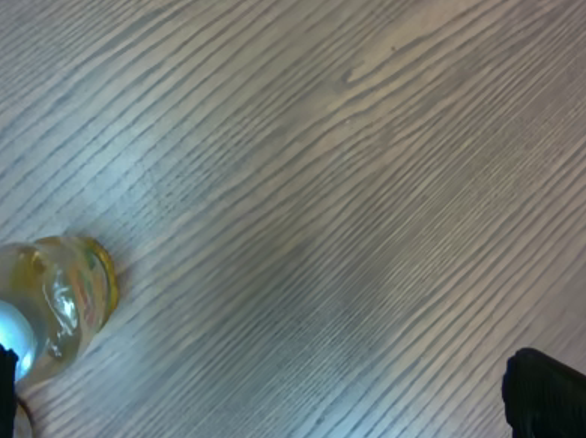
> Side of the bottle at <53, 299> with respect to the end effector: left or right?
Left.
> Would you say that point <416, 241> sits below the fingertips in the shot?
No.
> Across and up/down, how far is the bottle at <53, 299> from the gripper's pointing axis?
Left by 0.090 metres, down by 0.050 metres.
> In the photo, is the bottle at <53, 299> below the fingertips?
No.
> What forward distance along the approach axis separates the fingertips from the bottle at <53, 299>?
About 0.089 metres.
